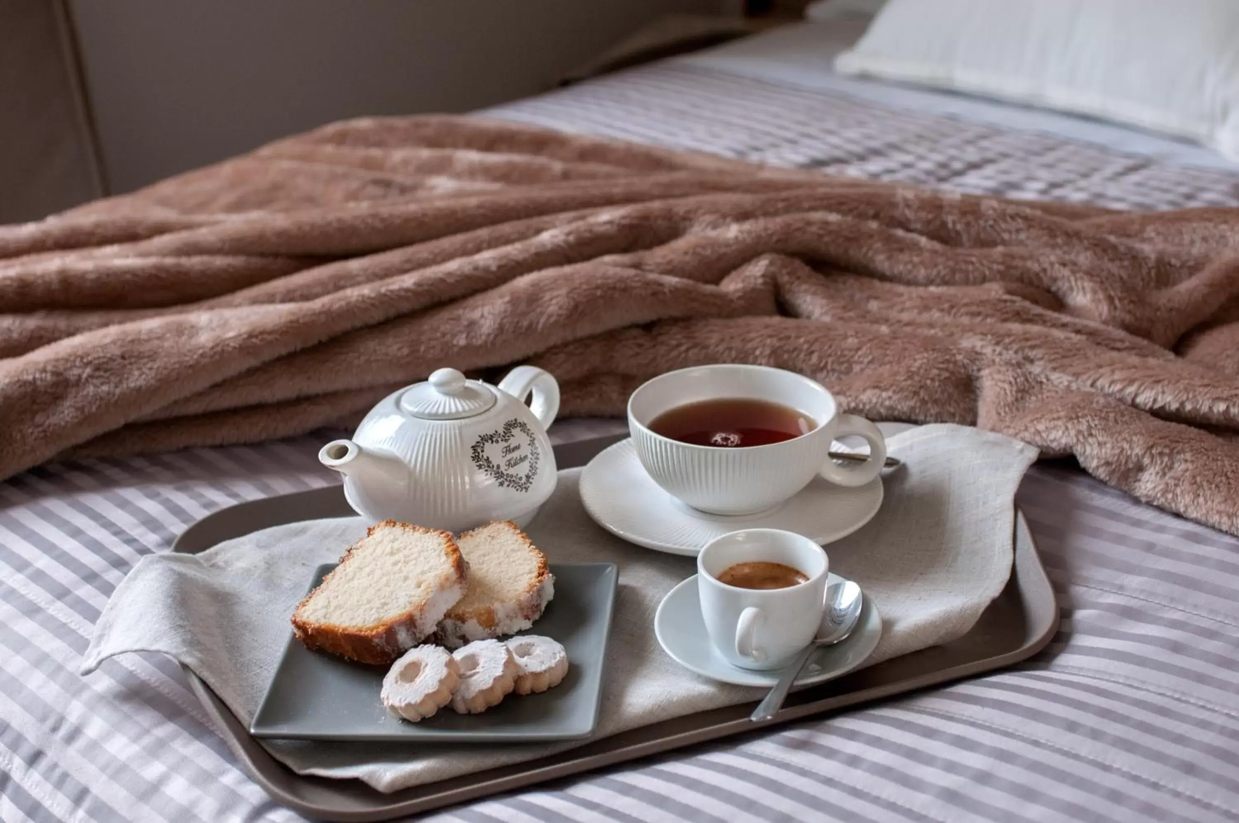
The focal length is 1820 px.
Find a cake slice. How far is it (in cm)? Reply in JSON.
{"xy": [383, 594], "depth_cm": 89.6}
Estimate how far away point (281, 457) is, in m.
1.147
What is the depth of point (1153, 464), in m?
1.040
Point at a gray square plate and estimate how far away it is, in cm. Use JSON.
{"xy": [514, 719], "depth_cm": 84.6}
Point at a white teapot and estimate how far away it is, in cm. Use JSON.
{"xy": [452, 453], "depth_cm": 97.1}
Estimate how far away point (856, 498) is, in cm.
100.9
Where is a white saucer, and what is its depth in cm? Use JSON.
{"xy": [693, 527], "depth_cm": 99.0}
